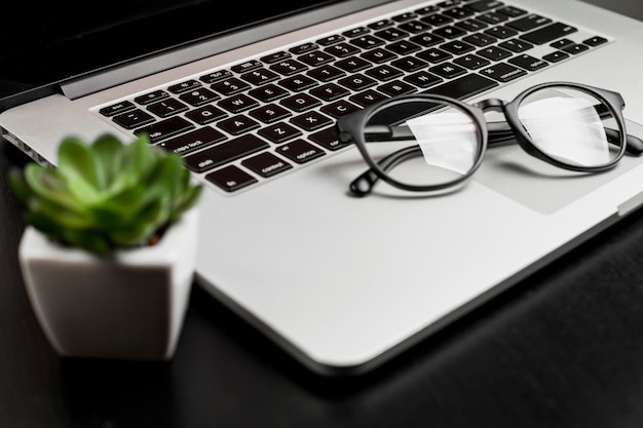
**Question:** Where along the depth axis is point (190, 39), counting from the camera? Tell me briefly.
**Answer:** From the viewpoint of this photo, point (190, 39) is 68.6 centimeters away.

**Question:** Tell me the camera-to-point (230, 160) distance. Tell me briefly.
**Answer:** The depth of point (230, 160) is 58.3 centimeters.

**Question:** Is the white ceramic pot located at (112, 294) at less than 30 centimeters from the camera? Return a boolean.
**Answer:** false

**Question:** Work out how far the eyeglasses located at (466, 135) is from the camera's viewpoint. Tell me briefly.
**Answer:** The distance from the camera to the eyeglasses located at (466, 135) is 58.4 centimeters.

